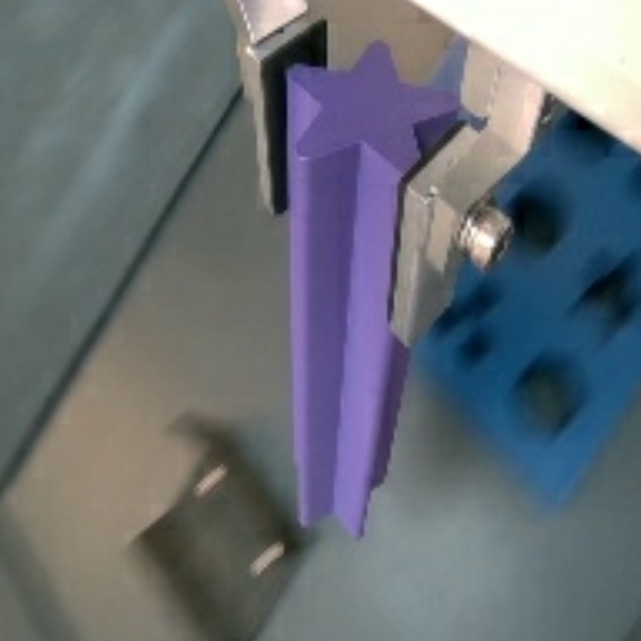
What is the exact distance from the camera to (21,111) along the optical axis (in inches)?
19.52

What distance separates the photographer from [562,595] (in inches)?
14.94

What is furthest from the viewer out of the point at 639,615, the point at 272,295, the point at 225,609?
the point at 272,295

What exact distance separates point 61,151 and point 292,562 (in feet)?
1.199

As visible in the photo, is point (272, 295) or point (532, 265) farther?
point (272, 295)

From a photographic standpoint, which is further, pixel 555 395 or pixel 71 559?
pixel 71 559

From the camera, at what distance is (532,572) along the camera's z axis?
38.8 centimetres

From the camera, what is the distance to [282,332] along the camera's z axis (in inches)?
19.23

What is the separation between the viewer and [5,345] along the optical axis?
0.528 meters

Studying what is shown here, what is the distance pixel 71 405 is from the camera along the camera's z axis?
54.9 centimetres

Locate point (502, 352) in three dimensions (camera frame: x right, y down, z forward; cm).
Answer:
(13.2, 1.7, 37.5)

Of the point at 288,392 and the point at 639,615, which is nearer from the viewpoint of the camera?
the point at 639,615

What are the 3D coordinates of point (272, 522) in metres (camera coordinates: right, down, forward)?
(-0.042, 0.134, 0.454)

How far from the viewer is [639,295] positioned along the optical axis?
35.4cm

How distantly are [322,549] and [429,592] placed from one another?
93mm

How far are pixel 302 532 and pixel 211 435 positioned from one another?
11.2cm

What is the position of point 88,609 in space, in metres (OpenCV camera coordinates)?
(-0.227, 0.212, 0.502)

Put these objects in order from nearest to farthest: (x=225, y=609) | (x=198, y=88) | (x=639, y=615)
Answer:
(x=639, y=615) → (x=225, y=609) → (x=198, y=88)

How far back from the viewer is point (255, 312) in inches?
19.69

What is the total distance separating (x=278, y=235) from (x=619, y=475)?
32.8 cm

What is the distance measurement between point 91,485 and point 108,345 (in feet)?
0.357

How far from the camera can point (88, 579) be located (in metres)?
0.508

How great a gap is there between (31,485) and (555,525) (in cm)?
51.1
